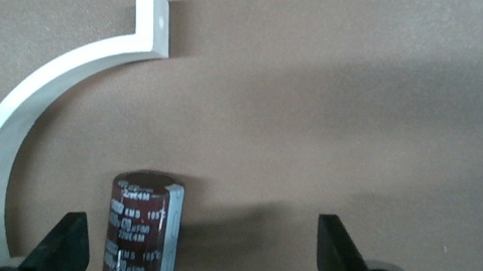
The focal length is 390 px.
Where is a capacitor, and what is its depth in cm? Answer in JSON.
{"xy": [141, 238], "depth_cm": 14.9}
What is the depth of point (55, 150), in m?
0.179
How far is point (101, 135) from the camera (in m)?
0.178
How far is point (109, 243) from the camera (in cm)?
15.3
